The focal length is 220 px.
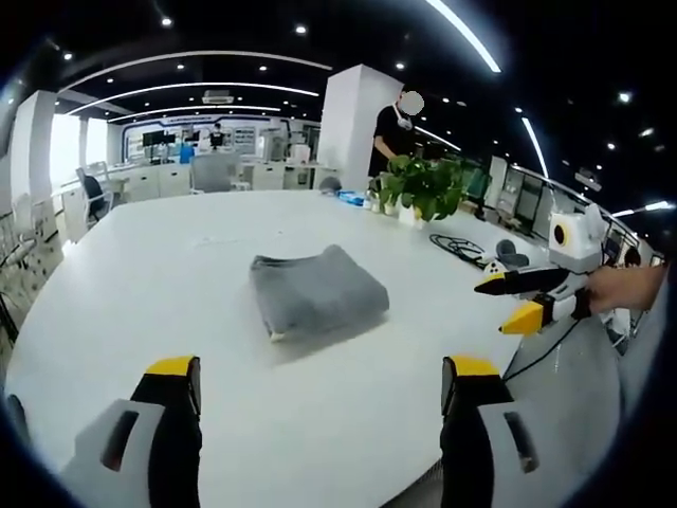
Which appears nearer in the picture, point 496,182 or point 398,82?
point 398,82

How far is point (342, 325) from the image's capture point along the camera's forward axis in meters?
0.304

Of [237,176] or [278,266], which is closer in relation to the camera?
[278,266]

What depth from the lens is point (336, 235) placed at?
2.105 ft

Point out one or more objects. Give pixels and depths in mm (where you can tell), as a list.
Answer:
- coiled black cable [457,250]
- grey towel [316,293]: 306 mm
- white table [159,275]: 337 mm
- potted plant [418,188]: 735 mm
- person [391,127]: 1524 mm

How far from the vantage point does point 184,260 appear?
1.316 feet

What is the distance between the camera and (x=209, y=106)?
14.953ft

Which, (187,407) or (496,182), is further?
(496,182)

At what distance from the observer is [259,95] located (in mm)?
4886

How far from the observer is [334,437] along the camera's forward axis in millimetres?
165

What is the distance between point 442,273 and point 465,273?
0.310 feet

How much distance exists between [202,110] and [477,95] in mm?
6692

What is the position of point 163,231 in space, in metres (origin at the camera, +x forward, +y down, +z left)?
(0.508, -0.076, 0.479)

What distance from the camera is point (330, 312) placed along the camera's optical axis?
28.5cm

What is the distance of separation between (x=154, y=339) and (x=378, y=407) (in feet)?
0.966

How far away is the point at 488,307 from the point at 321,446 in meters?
0.442

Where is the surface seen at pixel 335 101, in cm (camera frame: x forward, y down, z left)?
(326.8, -277.1, -9.0)

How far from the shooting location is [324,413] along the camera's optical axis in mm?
190
